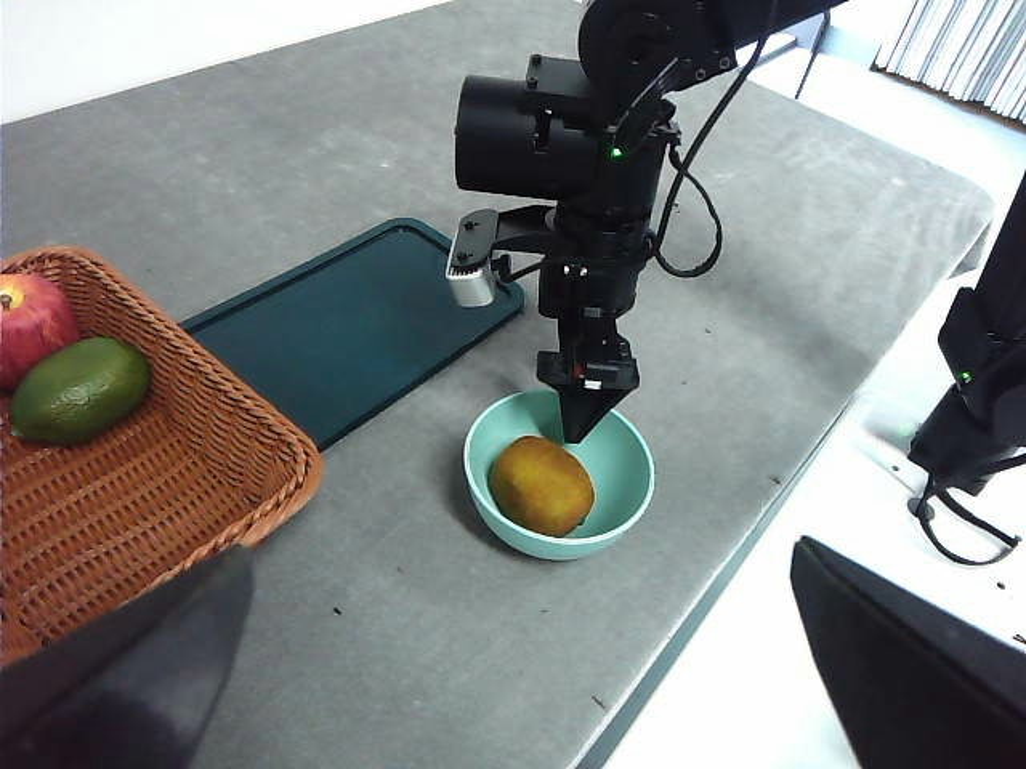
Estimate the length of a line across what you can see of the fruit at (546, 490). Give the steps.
Physical size ≈ 6.6 cm
Opposite edges: (500, 456), (582, 518)
Size in the image = sqrt((582 - 500)^2 + (518 - 456)^2) = 103 px
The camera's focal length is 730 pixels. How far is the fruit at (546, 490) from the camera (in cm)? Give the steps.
Distance = focal length * physical size / size in the image = 730 * 6.6 / 103 = 46.8 cm
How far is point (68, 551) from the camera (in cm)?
41.8
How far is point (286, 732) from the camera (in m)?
0.38
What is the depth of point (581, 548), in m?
0.43
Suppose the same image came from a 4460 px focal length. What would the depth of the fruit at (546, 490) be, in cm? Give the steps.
Distance = focal length * physical size / size in the image = 4460 * 6.6 / 103 = 285.8 cm
